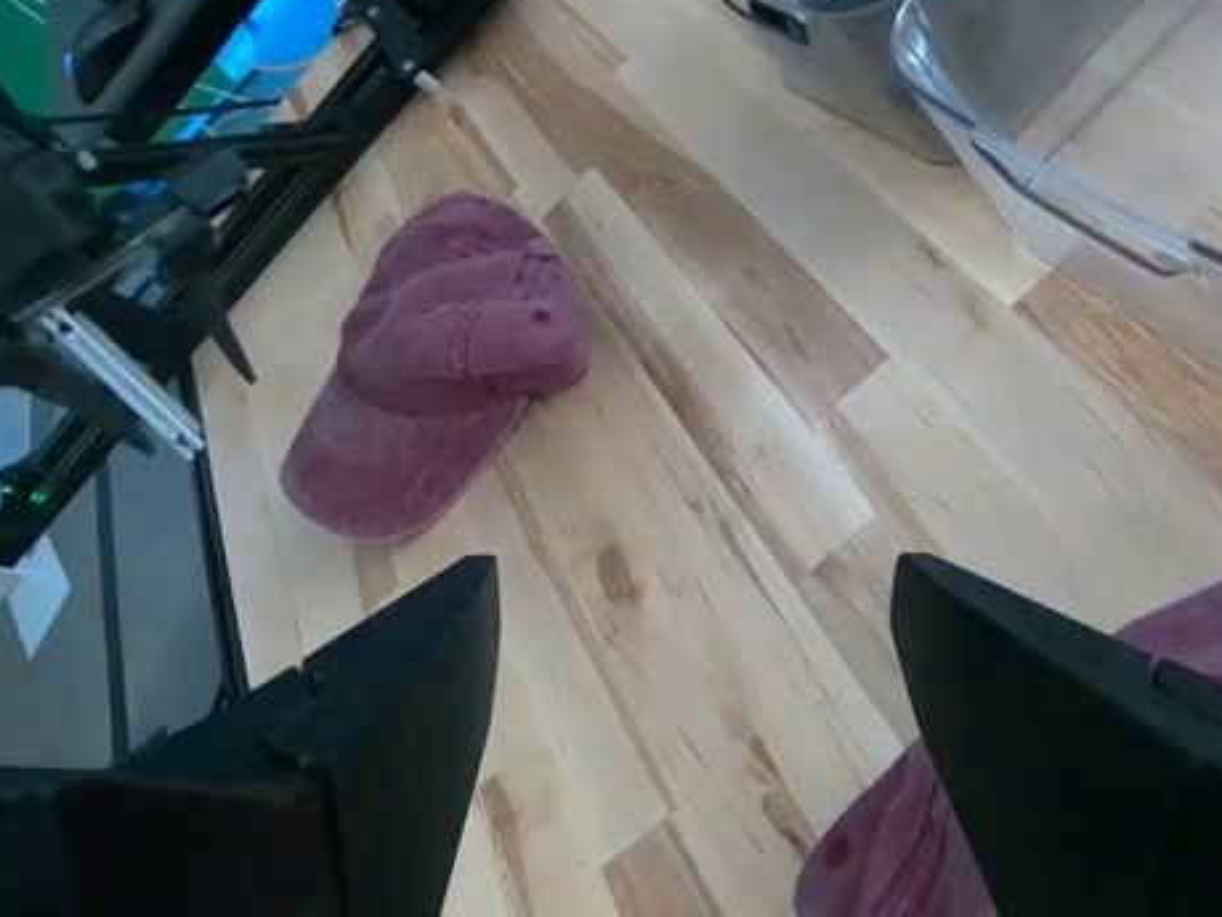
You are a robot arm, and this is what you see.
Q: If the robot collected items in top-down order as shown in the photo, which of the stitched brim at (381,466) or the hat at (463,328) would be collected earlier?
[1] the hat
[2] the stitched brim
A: [1] the hat
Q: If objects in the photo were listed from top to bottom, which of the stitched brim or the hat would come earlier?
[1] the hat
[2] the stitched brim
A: [1] the hat
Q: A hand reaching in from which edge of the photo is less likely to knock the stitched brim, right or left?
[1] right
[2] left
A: [1] right
